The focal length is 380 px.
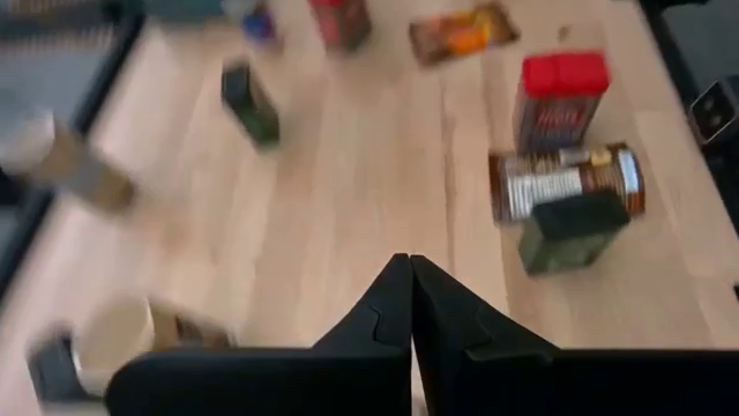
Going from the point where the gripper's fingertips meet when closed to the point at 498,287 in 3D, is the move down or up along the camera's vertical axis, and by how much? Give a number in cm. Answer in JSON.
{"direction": "down", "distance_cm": 4.5}

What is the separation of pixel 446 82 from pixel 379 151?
0.119 m

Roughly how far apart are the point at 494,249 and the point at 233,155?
1.034 feet

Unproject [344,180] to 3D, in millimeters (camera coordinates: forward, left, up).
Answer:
(400, 30, 33)

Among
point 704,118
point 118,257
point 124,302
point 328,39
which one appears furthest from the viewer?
point 328,39

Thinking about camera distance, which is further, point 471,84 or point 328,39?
point 328,39

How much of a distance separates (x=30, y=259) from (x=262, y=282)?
11.96 inches

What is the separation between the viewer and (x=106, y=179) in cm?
41.3

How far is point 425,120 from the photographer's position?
0.416 m

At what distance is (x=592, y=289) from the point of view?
11.92 inches

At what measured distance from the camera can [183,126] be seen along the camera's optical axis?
1.608ft

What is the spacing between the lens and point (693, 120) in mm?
342

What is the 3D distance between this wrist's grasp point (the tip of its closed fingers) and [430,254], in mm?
239

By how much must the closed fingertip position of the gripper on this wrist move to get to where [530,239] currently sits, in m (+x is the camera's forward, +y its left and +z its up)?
(0.171, -0.109, -0.002)

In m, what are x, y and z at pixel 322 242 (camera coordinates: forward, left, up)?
(0.372, 0.049, -0.030)

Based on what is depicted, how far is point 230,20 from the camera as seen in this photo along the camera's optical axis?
1.900 feet

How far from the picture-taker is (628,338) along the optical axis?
0.926ft

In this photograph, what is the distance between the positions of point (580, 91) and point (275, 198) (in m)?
0.306

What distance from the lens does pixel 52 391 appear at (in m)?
0.266

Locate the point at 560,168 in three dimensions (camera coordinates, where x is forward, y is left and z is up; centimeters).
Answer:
(34.6, -17.5, 4.0)

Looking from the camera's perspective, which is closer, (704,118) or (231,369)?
(231,369)

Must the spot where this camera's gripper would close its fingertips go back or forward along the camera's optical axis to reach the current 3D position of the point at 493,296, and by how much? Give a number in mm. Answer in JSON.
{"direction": "forward", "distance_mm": 206}

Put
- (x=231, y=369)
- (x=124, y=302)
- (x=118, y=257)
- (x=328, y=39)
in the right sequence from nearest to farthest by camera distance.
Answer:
(x=231, y=369)
(x=124, y=302)
(x=118, y=257)
(x=328, y=39)

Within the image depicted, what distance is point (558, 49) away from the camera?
42.5cm

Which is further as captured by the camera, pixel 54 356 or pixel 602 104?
pixel 602 104

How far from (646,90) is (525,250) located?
0.758ft

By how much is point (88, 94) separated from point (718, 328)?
2.498 feet
